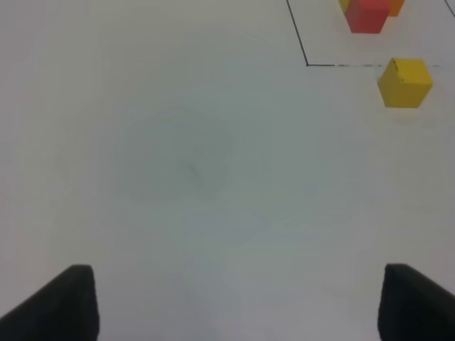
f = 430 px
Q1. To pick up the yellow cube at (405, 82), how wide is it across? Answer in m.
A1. ~0.060m

